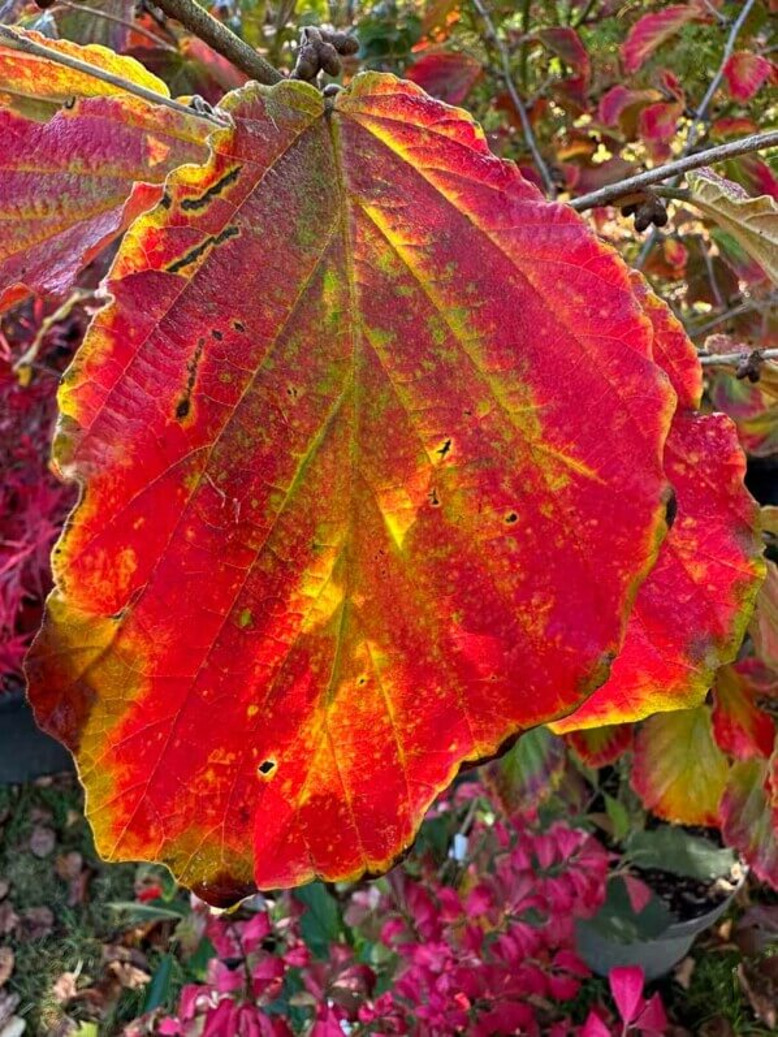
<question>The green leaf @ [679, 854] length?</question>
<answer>I'd put the green leaf @ [679, 854] at 0.4 feet.</answer>
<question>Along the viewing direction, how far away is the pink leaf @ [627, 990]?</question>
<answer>3.7 feet.</answer>
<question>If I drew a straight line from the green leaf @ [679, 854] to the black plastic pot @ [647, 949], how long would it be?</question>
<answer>~0.3 feet</answer>
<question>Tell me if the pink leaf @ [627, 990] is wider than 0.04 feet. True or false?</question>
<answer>true</answer>
